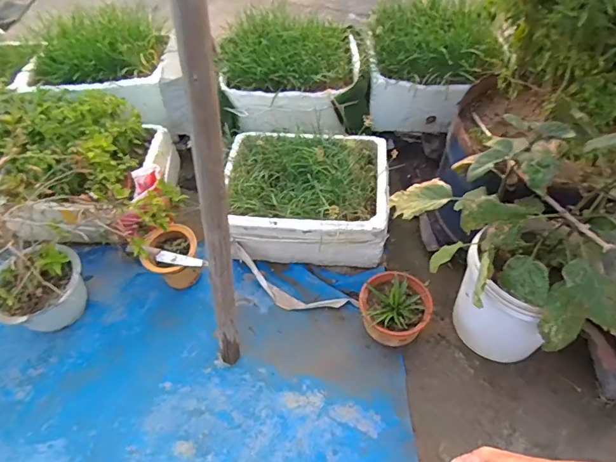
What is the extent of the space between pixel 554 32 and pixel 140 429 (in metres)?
1.48

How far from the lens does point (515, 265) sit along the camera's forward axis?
1044mm

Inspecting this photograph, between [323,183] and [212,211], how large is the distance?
49.6 centimetres

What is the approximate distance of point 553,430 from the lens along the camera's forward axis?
1.18 m

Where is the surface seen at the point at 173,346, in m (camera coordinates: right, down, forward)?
(-0.440, 0.378, 1.392)

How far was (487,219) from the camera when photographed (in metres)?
1.03

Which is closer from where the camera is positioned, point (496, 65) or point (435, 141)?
point (496, 65)

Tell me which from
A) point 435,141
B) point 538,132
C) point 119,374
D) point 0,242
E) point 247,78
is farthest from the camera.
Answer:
point 435,141

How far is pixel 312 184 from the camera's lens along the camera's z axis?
138.5 centimetres

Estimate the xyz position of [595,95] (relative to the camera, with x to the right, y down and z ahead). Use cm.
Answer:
(67.9, -32.0, 100.2)

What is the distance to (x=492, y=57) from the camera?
1.49 metres

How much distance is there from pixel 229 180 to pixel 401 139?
30.16 inches

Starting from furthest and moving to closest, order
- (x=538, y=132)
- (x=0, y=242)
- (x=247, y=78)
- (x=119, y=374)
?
(x=247, y=78) → (x=119, y=374) → (x=0, y=242) → (x=538, y=132)

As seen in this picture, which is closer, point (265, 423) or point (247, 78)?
point (265, 423)

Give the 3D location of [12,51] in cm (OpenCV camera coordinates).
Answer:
(-120.5, -73.1, 172.9)

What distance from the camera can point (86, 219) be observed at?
1.39 meters

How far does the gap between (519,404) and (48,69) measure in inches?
77.55

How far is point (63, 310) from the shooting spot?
133.2cm

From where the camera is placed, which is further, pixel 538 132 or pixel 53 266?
pixel 53 266

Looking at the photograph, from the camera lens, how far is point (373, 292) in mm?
1303

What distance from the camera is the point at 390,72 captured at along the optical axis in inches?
62.09

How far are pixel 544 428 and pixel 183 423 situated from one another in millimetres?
1029

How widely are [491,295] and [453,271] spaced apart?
16.00 inches
